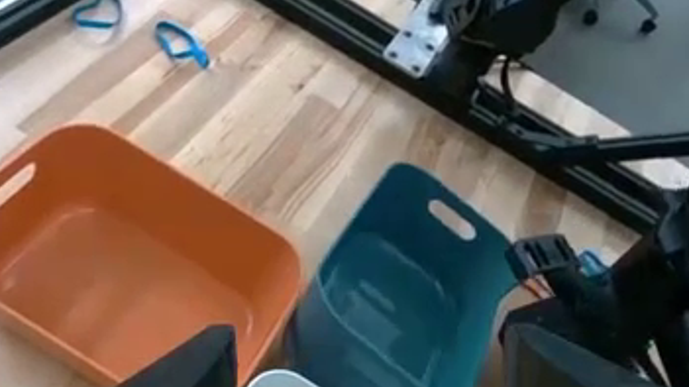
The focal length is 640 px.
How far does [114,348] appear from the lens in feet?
1.410

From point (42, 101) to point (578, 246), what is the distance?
0.549 meters

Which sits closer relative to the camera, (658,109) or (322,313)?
(322,313)

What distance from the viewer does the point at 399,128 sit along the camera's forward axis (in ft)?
2.325

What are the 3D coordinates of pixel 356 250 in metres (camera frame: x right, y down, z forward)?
(0.010, 0.052, 0.571)

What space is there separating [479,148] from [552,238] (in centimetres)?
23.8

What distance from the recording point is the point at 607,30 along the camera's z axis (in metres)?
2.805

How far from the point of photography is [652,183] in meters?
0.797

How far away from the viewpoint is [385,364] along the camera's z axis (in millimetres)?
389

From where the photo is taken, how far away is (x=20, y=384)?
0.396m

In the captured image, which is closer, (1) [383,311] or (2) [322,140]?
(1) [383,311]

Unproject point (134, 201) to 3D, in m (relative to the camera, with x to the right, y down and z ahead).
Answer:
(-0.161, 0.006, 0.482)

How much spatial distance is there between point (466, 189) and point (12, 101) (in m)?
0.442

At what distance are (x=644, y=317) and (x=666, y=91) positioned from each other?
2557mm

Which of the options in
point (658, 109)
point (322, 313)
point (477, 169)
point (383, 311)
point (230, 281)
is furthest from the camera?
point (658, 109)

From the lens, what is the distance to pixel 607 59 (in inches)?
104.10

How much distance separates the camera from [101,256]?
472 mm

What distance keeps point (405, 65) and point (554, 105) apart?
0.700 ft

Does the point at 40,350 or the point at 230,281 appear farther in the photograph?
the point at 230,281

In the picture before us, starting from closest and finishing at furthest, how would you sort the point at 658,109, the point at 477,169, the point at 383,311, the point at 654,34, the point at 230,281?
the point at 230,281
the point at 383,311
the point at 477,169
the point at 658,109
the point at 654,34

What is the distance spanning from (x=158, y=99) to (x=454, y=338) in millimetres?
351

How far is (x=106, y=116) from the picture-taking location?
22.34 inches

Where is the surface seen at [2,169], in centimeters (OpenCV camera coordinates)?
(-22.1, -1.5, 40.3)
